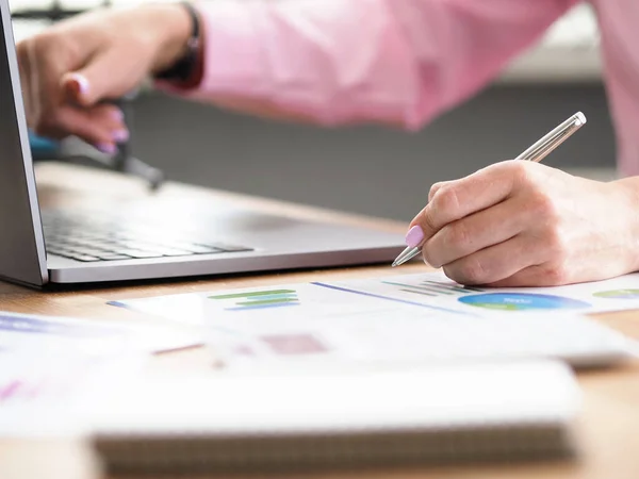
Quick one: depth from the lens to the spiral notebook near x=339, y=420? 47.5 cm
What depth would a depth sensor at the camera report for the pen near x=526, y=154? 76.9 cm
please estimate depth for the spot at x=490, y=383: 49.1 cm
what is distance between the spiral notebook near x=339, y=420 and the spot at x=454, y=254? 27.3 cm
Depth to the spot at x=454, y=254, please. 73.5 cm
